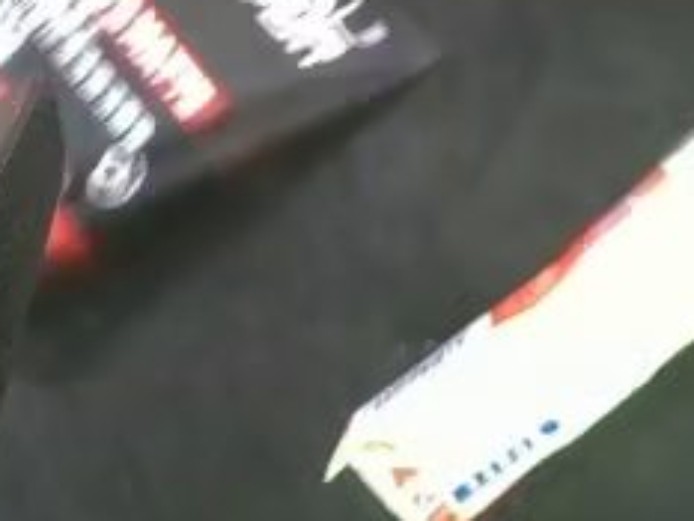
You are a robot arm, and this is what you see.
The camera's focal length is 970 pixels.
<question>I'd like to know which is nearer the camera: the surface at column 34, row 215 or the surface at column 114, row 78.</question>
<answer>the surface at column 34, row 215</answer>
<question>Tell me how far into the scene the surface at column 266, row 84 sits, measured from the camera. Round it.</question>
<answer>8 inches</answer>
<question>Depth estimate for the surface at column 525, row 275, please. Round it.</question>
<answer>8 inches</answer>
<question>What's the camera depth reading for the surface at column 504, row 43? Round it.</question>
<answer>8 inches</answer>
<question>Report the depth value at the surface at column 618, row 477. Round it.</question>
<answer>8 inches</answer>
<question>Is the surface at column 150, row 331 at less than 5 inches from the camera? True or false?</question>
<answer>false</answer>
<question>Can you measure the surface at column 150, row 331 to the surface at column 504, row 43? Round it.</question>
<answer>4 inches</answer>
